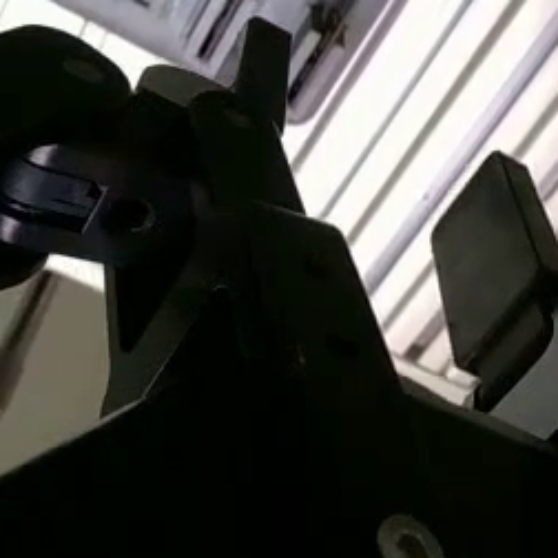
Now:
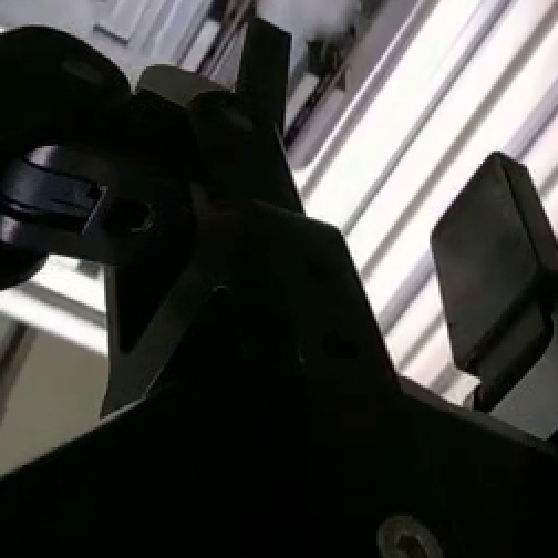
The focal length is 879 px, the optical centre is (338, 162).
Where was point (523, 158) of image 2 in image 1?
[506, 114]
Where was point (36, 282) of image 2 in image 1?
hidden
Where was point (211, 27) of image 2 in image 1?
out of view
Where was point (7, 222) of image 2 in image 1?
on the gripper
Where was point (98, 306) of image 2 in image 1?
hidden
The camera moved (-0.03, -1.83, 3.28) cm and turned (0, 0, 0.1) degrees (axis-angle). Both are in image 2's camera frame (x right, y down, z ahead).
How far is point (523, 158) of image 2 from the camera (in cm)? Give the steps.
In image 1: (506, 114)
Lens distortion: small
Without the rotation = (506, 114) rotated by (0, 0, -0.1) degrees = (506, 114)
Disparity in y = 114 − 158 = -44 px
Pixels from centre = 114 − 162 = -48 px
Depth = (focal length × move down − pixels from centre × move ahead) / disparity = (879 × (-1.83) − (-48) × 3.28) / (-44) = (-1608.57 − (-157.44)) / (-44) = -1451.13 / (-44) = 33.0 cm
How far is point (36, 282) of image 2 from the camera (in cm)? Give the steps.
In image 1: hidden, so can't triangulate
Depth by eye ≈ 35.7 cm
